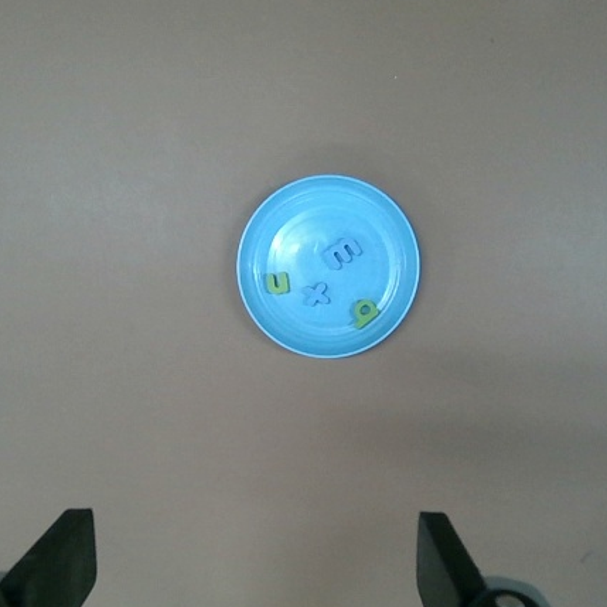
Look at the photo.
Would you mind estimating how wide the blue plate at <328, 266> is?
Around 20.1 cm.

